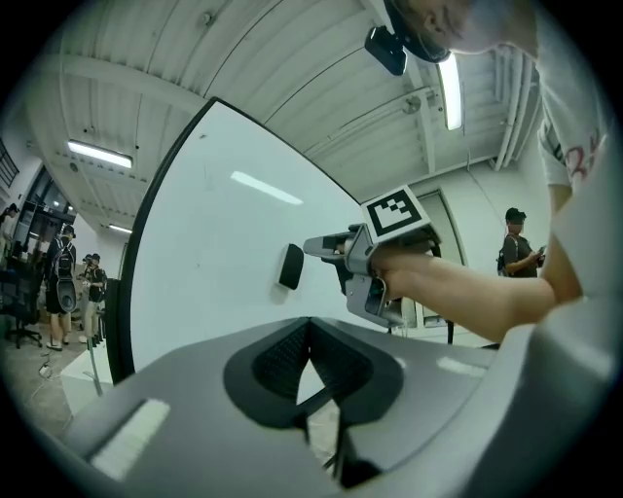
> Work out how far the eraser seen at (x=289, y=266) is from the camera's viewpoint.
~34.8 cm
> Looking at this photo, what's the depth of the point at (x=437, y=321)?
~154.0 cm
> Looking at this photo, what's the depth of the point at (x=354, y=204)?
~84.4 cm
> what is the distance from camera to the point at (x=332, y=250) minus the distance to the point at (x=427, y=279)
~7.6 cm
